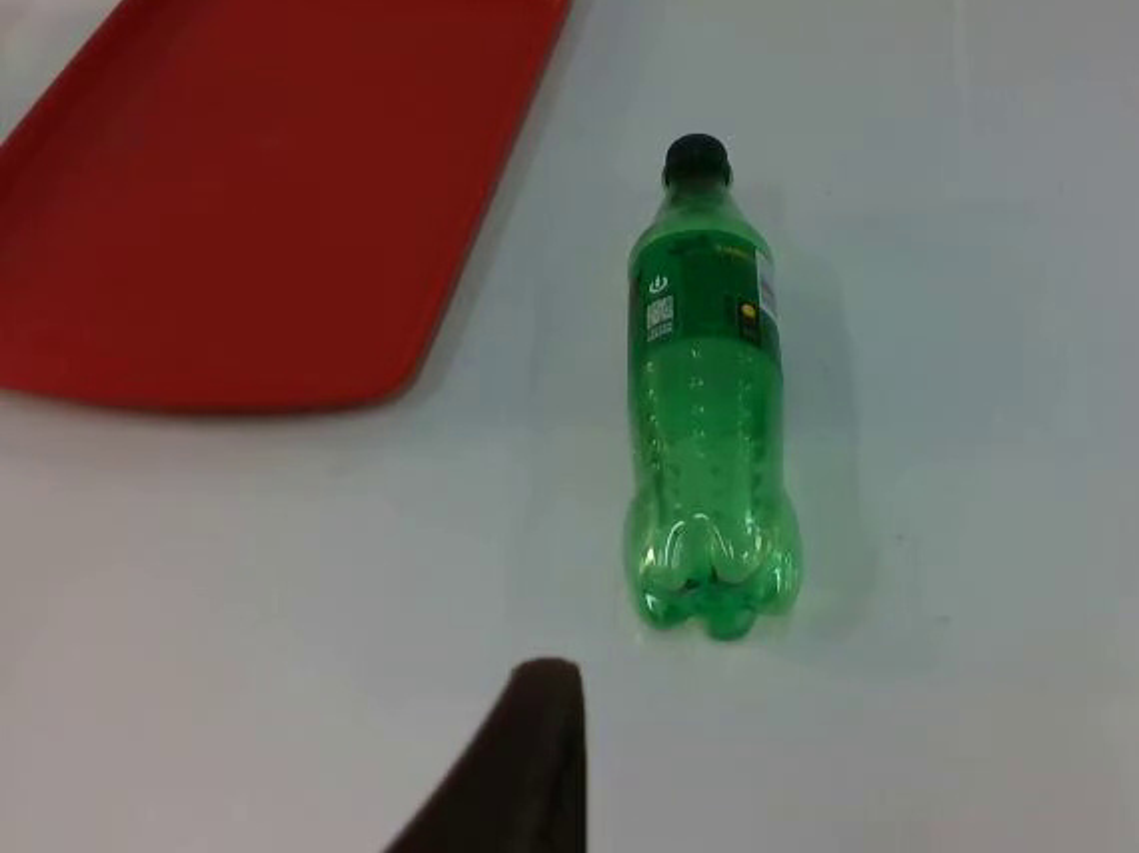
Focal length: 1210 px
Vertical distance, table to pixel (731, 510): 4 cm
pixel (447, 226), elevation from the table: 0 cm
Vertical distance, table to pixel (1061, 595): 0 cm
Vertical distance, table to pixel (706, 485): 5 cm
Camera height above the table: 39 cm
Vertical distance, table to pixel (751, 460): 4 cm
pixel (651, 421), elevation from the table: 5 cm
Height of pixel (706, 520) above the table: 4 cm
